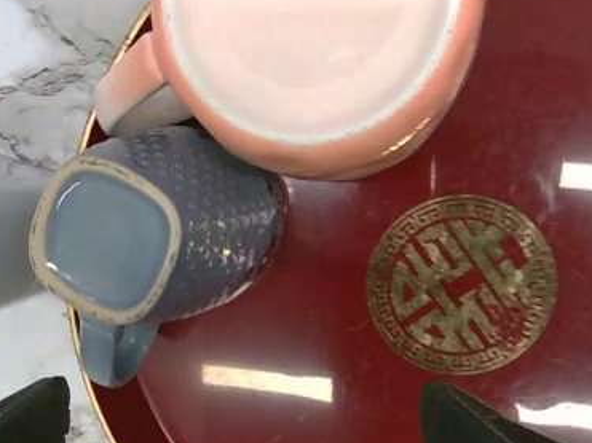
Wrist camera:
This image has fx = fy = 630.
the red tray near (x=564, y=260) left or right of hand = right
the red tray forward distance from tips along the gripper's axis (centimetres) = 8.2
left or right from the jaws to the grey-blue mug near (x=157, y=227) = left
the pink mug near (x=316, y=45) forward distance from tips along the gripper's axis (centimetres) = 6.2
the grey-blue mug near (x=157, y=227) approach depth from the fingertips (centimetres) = 4.2
